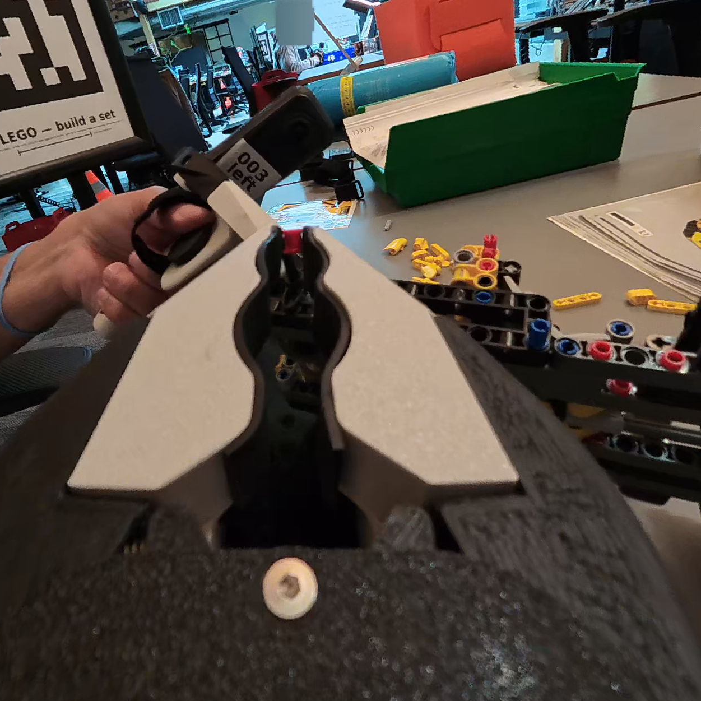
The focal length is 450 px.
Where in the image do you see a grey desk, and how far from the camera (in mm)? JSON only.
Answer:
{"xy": [488, 217], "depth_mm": 481}

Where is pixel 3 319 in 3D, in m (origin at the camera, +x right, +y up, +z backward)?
(-0.240, 0.023, -0.286)

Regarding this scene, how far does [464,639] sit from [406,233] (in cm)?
46.0

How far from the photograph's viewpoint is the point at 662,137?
58.0 centimetres

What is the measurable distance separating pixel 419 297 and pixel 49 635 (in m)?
0.129

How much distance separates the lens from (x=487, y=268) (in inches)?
6.48

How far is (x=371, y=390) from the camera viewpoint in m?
0.081

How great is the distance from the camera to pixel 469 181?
1.739 ft

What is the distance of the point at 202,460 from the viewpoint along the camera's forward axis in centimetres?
6.8

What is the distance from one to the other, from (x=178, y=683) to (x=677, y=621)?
54 mm

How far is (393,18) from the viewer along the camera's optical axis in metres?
1.322

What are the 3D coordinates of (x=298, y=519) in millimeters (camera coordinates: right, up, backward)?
(-23, -68, -205)

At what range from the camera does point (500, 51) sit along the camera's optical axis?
1.257 meters

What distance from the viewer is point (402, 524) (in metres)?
0.064
